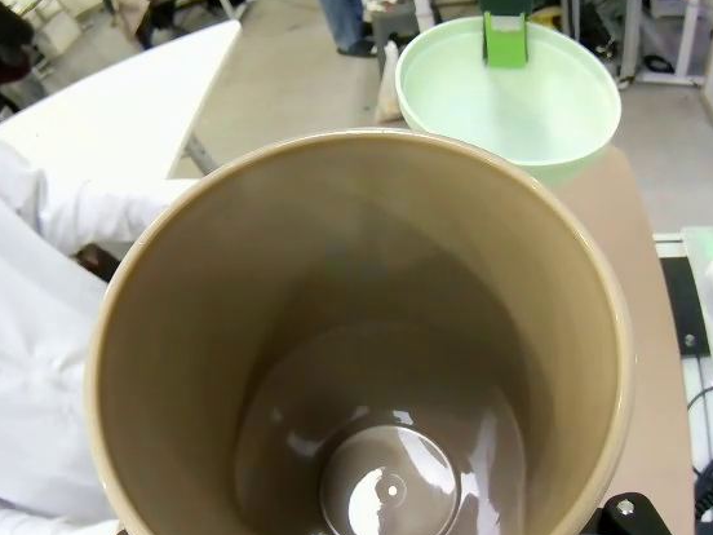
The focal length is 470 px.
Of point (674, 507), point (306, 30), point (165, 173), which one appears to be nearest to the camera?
point (674, 507)

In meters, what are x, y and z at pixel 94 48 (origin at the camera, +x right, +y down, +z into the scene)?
(-2.206, -1.914, 3.258)

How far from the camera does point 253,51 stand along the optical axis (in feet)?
8.318

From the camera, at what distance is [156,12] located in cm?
263.4

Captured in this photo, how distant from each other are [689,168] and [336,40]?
1.758m

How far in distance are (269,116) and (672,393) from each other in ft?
6.866

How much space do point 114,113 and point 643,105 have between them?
1.912 meters

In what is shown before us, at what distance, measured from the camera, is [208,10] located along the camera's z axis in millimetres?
3012

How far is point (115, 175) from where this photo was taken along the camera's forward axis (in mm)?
771

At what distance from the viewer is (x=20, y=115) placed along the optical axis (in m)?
1.158

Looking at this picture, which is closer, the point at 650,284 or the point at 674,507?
the point at 674,507

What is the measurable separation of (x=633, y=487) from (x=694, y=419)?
211 mm

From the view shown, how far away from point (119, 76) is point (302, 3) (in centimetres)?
215.5

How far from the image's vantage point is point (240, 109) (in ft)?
7.365

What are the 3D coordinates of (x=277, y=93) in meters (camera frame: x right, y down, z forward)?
(-0.397, -0.882, 2.232)

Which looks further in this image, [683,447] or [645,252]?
[645,252]

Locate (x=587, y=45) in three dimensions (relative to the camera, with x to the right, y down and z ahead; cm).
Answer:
(94.9, -93.8, 163.4)

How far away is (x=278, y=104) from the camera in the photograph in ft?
7.142

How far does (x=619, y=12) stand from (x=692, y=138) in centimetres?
85.7

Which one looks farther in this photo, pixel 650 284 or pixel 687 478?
pixel 650 284

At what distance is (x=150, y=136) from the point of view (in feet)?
2.675

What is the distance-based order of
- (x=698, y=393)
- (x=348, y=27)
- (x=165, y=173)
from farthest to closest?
(x=348, y=27) → (x=165, y=173) → (x=698, y=393)

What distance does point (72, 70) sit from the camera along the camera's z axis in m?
3.148
